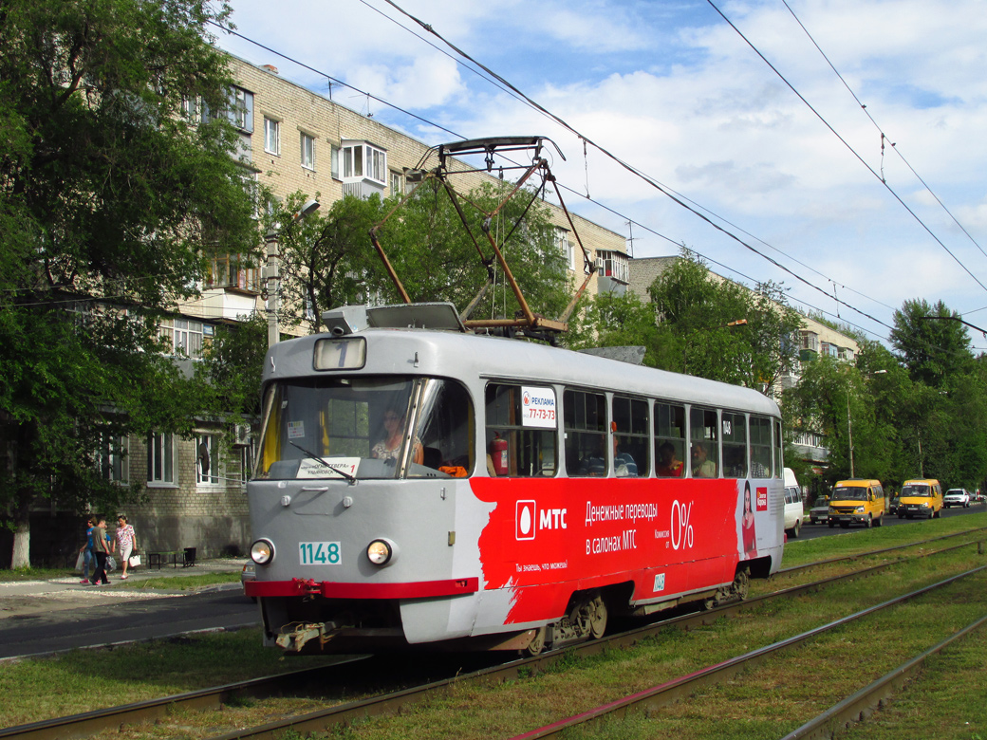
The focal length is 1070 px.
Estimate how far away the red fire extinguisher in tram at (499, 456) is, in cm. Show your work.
Opposite edges: (497, 432), (498, 476)
Actual size ≈ 37.3 cm
Size in the image = √((498 - 497)² + (476 - 432)²) = 44 px
Depth = focal length · actual size / size in the image = 1070 · 37.3 / 44 = 907.1 cm
